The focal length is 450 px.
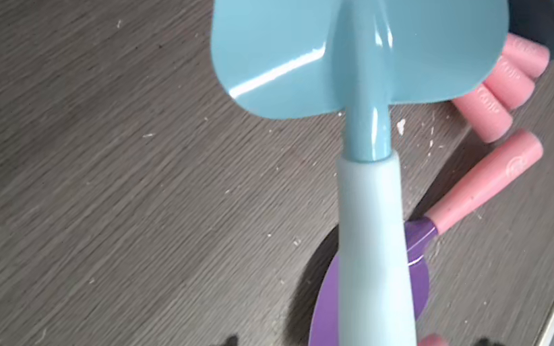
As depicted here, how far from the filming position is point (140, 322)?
0.238 metres

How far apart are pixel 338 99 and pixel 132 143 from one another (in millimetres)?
160

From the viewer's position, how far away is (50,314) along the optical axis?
226mm

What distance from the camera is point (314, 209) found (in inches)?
10.89

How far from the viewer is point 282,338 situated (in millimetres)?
264

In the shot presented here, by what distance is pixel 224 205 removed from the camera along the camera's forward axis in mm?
258

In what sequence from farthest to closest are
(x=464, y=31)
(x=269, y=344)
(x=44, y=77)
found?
(x=269, y=344) → (x=44, y=77) → (x=464, y=31)

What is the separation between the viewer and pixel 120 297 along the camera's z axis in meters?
0.236

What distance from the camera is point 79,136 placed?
0.235 metres

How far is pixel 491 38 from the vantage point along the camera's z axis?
102 mm

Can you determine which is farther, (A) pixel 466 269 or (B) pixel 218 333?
(A) pixel 466 269

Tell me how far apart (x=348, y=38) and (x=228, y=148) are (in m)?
0.166

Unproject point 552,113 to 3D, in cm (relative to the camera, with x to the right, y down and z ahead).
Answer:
(24.7, -5.0, 36.8)

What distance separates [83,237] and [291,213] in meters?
0.106

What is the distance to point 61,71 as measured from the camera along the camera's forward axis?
234mm

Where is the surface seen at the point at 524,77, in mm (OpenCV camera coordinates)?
(175, -63, 291)

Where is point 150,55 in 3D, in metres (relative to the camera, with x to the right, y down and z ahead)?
(-0.065, -0.060, 0.249)

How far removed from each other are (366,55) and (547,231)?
33.1 cm

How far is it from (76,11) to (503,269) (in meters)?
0.321

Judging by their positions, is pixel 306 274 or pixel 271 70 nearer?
pixel 271 70

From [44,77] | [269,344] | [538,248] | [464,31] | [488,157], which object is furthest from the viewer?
[538,248]

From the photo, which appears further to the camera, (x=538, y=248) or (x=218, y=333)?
(x=538, y=248)

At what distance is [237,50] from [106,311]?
6.78 inches
